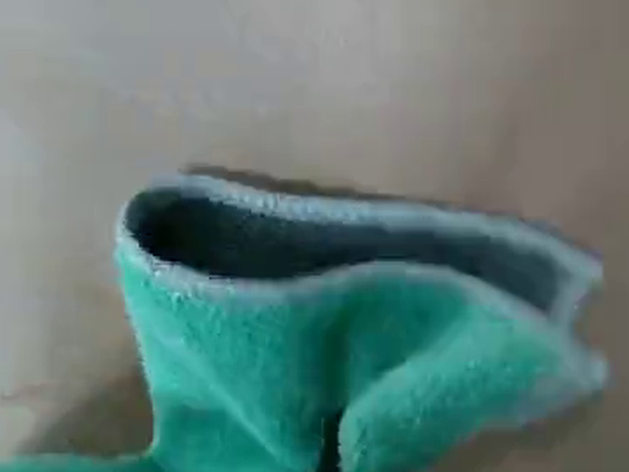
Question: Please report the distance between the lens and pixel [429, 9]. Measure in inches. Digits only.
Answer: 4.6

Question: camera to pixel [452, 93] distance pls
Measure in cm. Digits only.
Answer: 12.2

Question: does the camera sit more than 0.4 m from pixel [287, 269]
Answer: No

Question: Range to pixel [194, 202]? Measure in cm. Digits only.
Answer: 16.2

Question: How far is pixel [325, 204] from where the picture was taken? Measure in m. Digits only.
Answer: 0.150

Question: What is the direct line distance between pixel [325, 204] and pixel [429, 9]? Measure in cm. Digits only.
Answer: 4.9

